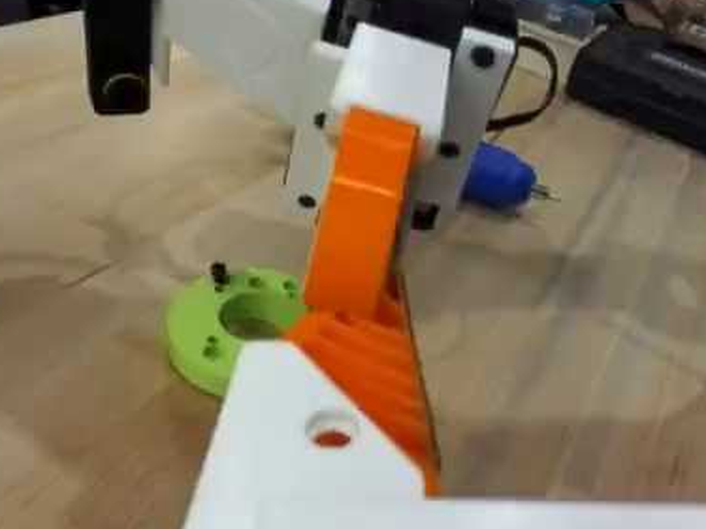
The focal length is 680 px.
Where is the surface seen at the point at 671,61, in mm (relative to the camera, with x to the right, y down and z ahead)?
(368, -235, 759)

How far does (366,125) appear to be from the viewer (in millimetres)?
153

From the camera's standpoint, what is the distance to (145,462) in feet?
1.03

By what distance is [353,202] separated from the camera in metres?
0.14

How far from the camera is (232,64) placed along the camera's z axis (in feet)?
0.94

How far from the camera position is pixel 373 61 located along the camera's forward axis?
179 mm

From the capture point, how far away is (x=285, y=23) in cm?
26.2

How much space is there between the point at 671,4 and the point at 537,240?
1179mm

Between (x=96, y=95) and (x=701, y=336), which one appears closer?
(x=96, y=95)

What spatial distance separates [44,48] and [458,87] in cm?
50.0

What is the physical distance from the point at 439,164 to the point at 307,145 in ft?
0.16

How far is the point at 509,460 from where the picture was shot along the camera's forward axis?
0.34 meters

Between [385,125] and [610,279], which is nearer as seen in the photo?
[385,125]

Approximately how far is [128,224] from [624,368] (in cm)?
32.0

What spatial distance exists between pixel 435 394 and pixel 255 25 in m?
0.21

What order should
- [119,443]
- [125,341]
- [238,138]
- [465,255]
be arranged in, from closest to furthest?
[119,443] → [125,341] → [465,255] → [238,138]

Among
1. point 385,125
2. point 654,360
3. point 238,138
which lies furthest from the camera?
point 238,138

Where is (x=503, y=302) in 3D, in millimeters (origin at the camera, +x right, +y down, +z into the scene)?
(100, 25, 446)

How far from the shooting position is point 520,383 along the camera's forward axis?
0.39 meters

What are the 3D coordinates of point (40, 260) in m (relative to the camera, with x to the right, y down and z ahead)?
(-0.173, -0.002, 0.403)

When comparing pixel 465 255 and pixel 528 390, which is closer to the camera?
pixel 528 390

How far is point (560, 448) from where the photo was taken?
35.5 centimetres

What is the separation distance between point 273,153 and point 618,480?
1.123ft
